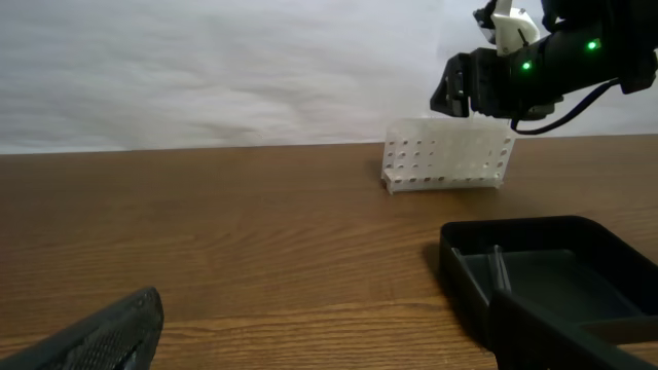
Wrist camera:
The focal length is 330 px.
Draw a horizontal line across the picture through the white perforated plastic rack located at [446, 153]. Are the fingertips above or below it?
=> Below.
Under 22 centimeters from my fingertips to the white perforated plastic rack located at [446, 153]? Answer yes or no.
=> No.
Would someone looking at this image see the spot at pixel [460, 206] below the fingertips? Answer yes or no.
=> No.
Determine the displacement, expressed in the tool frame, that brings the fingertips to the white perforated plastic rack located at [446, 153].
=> Right by 16.6 centimeters; down by 9.5 centimeters; forward by 38.1 centimeters.
